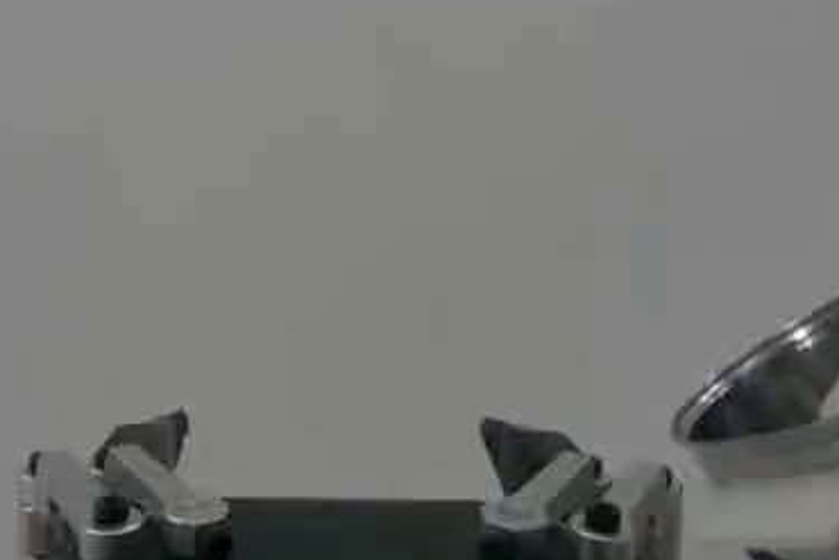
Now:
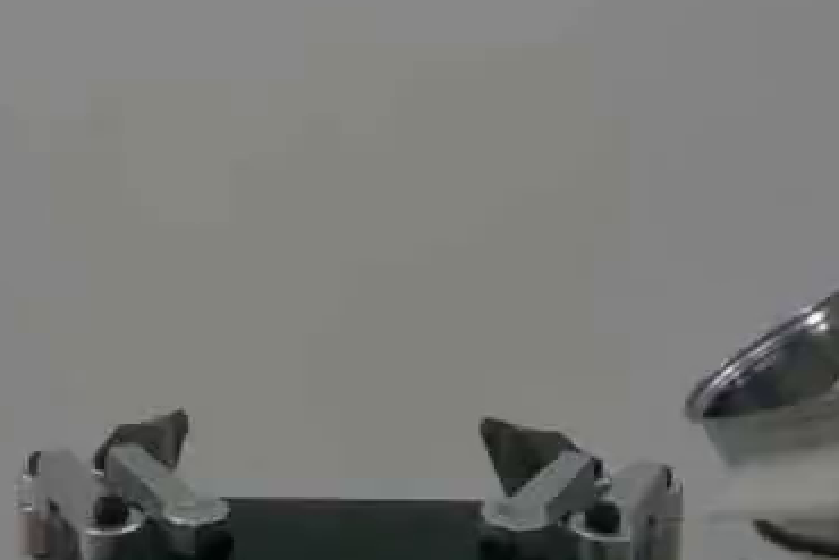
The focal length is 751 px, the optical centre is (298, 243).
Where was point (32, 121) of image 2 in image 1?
[17, 135]
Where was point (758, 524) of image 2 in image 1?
[748, 550]
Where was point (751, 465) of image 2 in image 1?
[738, 491]
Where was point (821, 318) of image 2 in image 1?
[807, 333]
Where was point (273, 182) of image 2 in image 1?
[261, 195]
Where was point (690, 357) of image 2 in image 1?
[680, 367]
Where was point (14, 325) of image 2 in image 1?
[1, 342]
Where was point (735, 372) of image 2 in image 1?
[723, 389]
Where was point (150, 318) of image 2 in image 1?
[138, 334]
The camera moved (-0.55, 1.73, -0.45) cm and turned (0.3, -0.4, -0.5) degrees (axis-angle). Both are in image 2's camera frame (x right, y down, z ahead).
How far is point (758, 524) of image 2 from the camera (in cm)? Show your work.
In image 1: (748, 550)
Lens distortion: small
Corrected for the turn = (748, 550) rotated by (-0.3, 0.4, 0.5) degrees = (753, 560)
Parallax in y = 560 - 524 = 36 px
Pixels from centre = 560 - 243 = 317 px
Depth = (focal length · move down - pixels from centre · move ahead) / parallax = (751 · 1.73 - 317 · (-0.45)) / 36 = (1299.23 - (-142.65)) / 36 = 1441.88 / 36 = 40.1 cm
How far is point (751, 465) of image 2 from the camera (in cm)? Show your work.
In image 1: (738, 491)
Lens distortion: small
Corrected for the turn = (738, 491) rotated by (-0.3, 0.4, 0.5) degrees = (744, 500)
Parallax in y = 500 - 465 = 35 px
Pixels from centre = 500 - 243 = 257 px
Depth = (focal length · move down - pixels from centre · move ahead) / parallax = (751 · 1.73 - 257 · (-0.45)) / 35 = (1299.23 - (-115.65)) / 35 = 1414.88 / 35 = 40.4 cm
